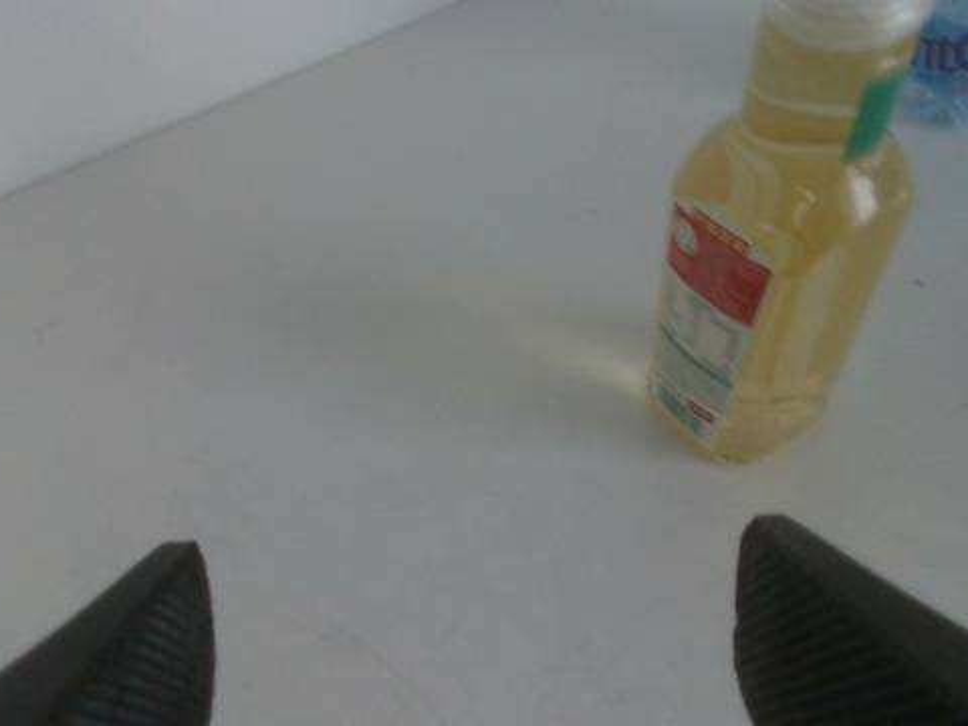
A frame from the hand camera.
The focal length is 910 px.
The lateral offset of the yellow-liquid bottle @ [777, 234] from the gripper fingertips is 8.9cm right.
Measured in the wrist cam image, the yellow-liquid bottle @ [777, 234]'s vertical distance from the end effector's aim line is 0.8cm up.
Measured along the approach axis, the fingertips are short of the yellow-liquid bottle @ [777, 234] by 15.7cm.
